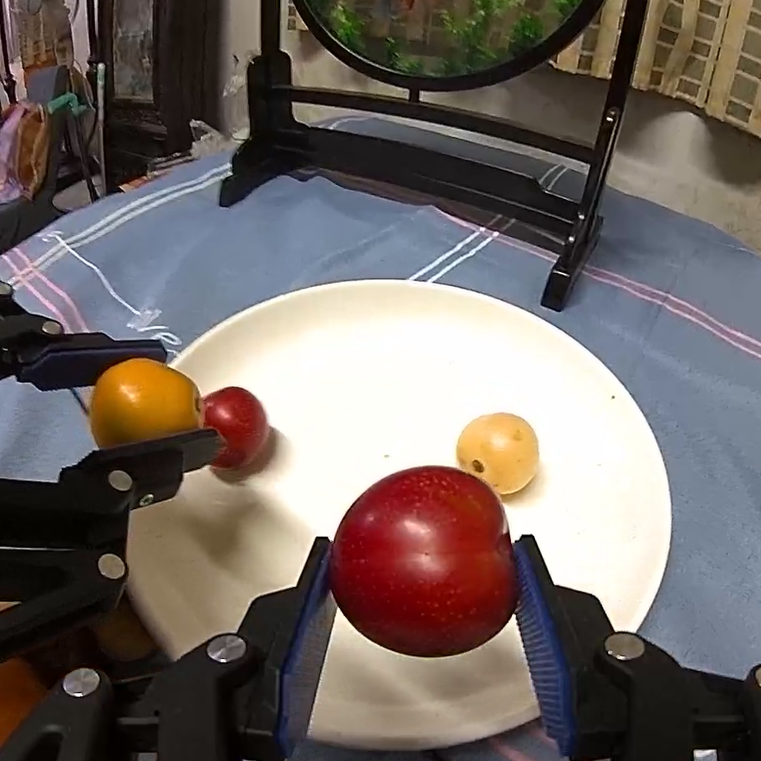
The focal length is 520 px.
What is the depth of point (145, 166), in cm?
134.3
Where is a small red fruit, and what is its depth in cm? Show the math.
Position in the image: (239, 426)
Endpoints: (230, 387), (246, 469)
Apparent size = √((246 − 230)² + (469 − 387)²) = 84 px
True size ≈ 3.8 cm
Distance from the camera = focal length × true size ÷ apparent size = 520 × 3.8 ÷ 84 = 23.5 cm
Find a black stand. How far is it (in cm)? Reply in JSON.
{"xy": [419, 150], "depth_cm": 41.7}
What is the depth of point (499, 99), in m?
0.93
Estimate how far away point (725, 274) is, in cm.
40.5
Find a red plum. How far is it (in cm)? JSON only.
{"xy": [423, 560], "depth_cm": 9.2}
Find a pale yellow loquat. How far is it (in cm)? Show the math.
Position in the image: (498, 453)
Endpoints: (466, 425), (536, 475)
Apparent size = √((536 − 466)² + (475 − 425)²) = 86 px
True size ≈ 3.9 cm
Distance from the camera = focal length × true size ÷ apparent size = 520 × 3.9 ÷ 86 = 23.6 cm
